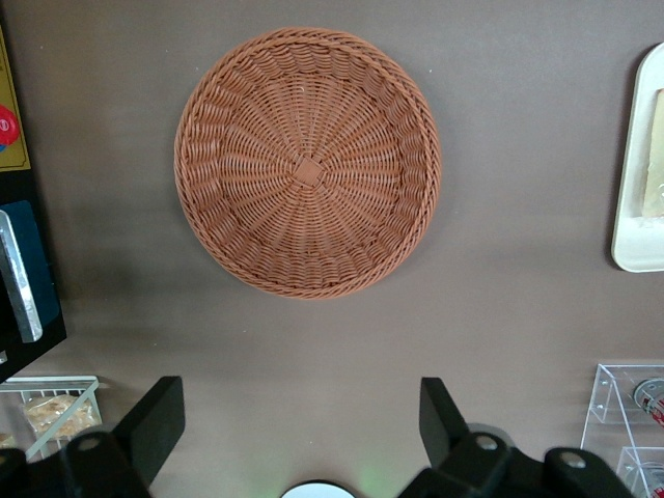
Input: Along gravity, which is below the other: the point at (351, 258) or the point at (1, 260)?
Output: The point at (351, 258)
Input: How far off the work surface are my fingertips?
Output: 35.9 centimeters
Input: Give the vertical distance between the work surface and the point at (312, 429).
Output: 0.0 centimeters
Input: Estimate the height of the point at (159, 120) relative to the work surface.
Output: 0.0 centimeters
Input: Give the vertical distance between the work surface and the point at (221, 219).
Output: 2.7 centimeters
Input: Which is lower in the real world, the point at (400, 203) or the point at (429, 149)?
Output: The point at (400, 203)
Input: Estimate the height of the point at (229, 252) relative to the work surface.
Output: 4.3 centimeters
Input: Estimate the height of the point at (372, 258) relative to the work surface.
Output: 3.8 centimeters
